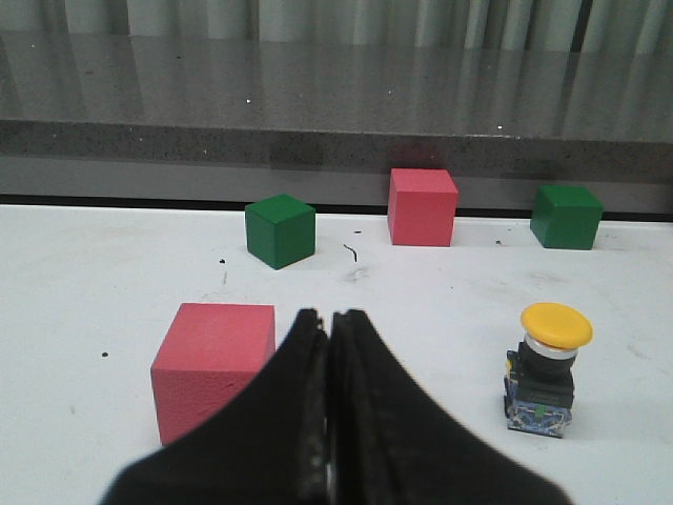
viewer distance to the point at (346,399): 4 inches
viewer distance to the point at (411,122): 23 inches
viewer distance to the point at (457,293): 18 inches
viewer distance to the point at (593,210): 20 inches
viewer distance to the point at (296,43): 43 inches
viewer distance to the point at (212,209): 23 inches
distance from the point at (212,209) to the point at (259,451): 22 inches
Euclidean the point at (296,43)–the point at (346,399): 43 inches
